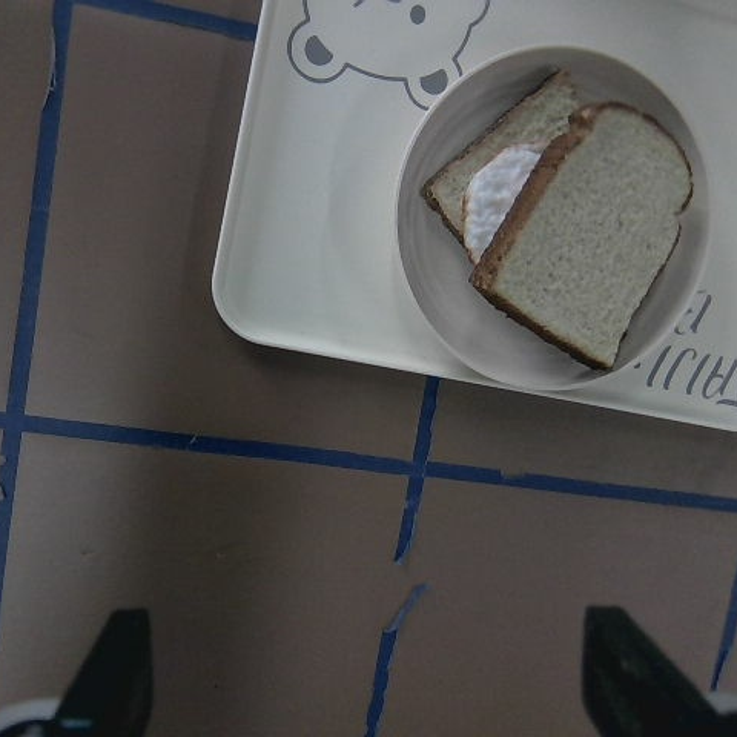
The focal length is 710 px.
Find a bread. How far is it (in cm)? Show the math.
Pixel: (582, 244)
Edge pixels: (535, 331), (657, 125)
Apparent size = sqrt((657 - 535)**2 + (331 - 125)**2) = 239 px
Physical size ~ 13.3 cm
Distance from the camera = focal length * physical size / apparent size = 710 * 13.3 / 239 = 39.5 cm
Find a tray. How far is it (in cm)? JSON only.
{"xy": [347, 76], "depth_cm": 41.0}
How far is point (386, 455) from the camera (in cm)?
43.5
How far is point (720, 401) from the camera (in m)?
0.469
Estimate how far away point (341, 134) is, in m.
0.413
